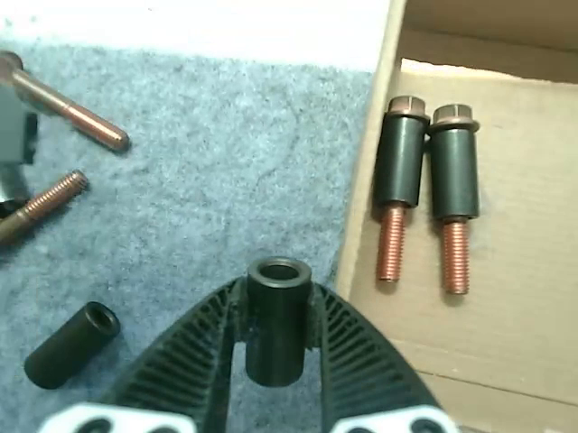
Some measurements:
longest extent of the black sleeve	3.8 cm.
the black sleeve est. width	1.8 cm.
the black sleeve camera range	11.4 cm.
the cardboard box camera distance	12.6 cm.
